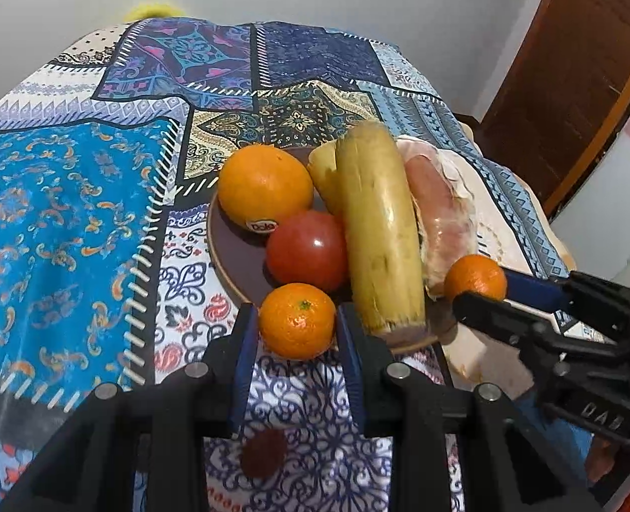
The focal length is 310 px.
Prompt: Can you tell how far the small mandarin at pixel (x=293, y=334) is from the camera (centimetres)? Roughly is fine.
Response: Its depth is about 12 centimetres.

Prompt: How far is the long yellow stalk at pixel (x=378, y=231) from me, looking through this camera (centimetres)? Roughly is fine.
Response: The long yellow stalk at pixel (x=378, y=231) sits about 14 centimetres away.

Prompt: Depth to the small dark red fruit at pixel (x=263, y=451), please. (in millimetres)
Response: Its depth is about 128 millimetres.

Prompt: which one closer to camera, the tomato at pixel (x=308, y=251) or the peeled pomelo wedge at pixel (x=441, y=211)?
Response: It's the tomato.

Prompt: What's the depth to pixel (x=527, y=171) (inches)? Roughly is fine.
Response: The camera is 62 inches from pixel (x=527, y=171).

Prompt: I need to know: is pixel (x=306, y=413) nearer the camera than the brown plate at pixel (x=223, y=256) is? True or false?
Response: true

